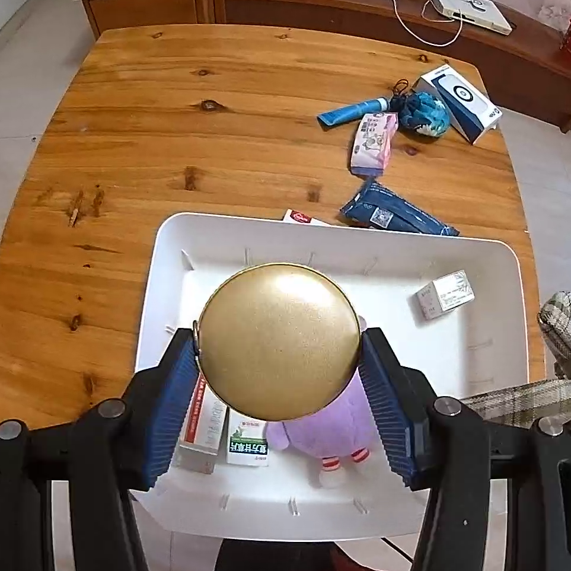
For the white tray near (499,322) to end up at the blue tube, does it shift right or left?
left
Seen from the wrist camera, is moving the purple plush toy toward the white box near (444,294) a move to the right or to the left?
right
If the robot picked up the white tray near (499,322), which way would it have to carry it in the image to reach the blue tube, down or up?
up
